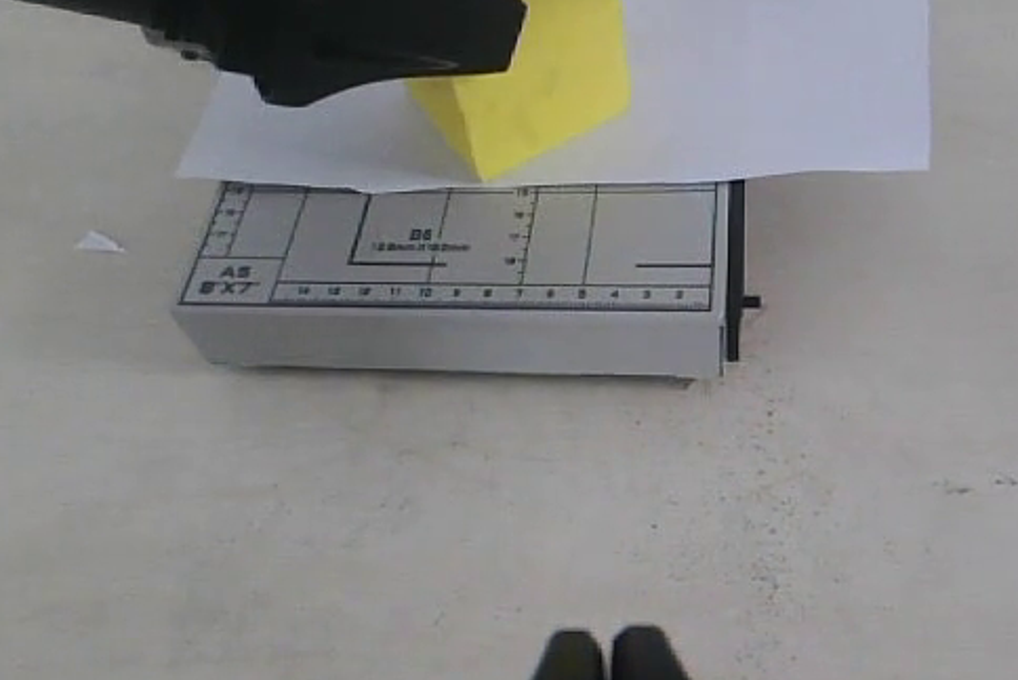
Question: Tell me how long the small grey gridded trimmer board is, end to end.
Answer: 17.9 cm

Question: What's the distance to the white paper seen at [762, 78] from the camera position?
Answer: 36.3 cm

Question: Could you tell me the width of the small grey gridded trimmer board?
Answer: 6.0 cm

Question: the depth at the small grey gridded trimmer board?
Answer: 32.6 cm

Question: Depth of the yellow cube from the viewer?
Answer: 34.2 cm

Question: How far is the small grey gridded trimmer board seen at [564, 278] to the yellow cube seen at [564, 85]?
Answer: 6.8 cm

